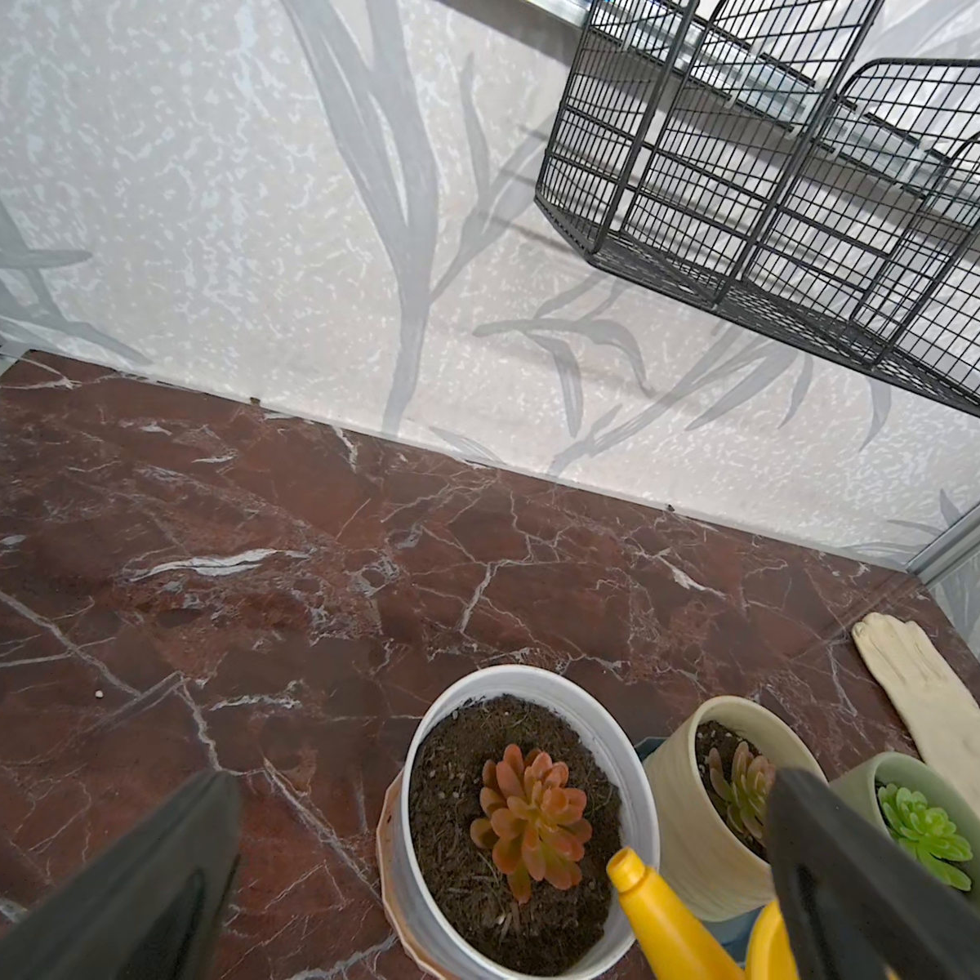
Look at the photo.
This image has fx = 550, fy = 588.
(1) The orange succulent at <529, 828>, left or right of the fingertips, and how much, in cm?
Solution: It comes to 1.6 centimeters right.
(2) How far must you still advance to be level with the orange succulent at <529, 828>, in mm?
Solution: Roughly 103 millimeters.
